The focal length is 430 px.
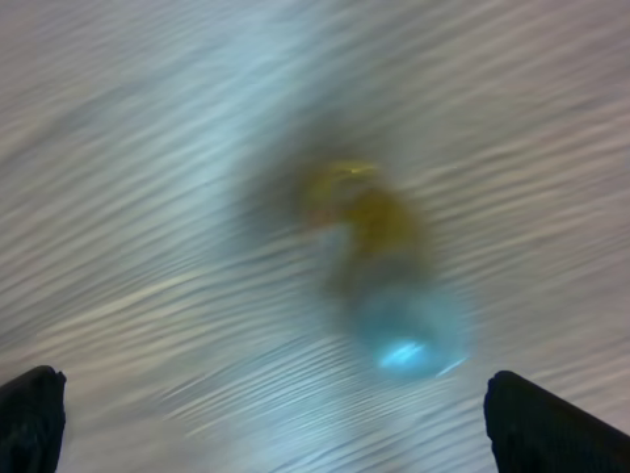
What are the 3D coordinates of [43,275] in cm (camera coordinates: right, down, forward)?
(-17.6, 2.5, 26.3)

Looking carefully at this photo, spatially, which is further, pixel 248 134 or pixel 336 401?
pixel 336 401

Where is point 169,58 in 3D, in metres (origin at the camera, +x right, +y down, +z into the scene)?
(-0.083, -0.102, 0.237)

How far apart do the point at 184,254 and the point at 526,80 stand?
0.756 feet

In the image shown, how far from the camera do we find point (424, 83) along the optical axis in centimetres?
25.1

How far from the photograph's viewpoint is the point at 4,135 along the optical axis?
9.46 inches

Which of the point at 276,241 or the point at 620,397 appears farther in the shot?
the point at 620,397

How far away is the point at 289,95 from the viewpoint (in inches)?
9.72

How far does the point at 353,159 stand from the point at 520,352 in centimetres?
17.6

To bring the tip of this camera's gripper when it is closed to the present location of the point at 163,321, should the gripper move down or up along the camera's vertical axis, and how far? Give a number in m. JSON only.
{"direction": "down", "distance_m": 0.022}

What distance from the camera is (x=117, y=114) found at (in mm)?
243

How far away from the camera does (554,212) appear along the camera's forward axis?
0.276 m

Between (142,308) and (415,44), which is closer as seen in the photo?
(415,44)

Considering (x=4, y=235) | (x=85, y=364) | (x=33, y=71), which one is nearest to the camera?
(x=33, y=71)

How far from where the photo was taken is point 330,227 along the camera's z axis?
26.9 centimetres

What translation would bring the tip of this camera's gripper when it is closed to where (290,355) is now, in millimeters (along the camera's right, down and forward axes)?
(-10, 46, 195)

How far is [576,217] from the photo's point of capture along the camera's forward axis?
27.8 cm

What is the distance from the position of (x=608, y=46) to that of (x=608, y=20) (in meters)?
0.014

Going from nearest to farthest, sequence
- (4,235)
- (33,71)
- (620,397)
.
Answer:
(33,71), (4,235), (620,397)

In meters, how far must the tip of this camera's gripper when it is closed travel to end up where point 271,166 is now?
0.180

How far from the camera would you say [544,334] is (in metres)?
0.297

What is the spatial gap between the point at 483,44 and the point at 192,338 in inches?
10.02

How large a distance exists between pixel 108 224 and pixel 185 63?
10.9 centimetres

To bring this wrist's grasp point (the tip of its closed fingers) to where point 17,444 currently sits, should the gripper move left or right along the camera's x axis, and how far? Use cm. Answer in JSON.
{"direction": "left", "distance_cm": 4.9}

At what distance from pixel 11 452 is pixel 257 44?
0.223m

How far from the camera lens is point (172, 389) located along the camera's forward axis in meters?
0.290

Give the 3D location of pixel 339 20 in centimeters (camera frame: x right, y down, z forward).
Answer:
(1.3, -12.1, 23.9)
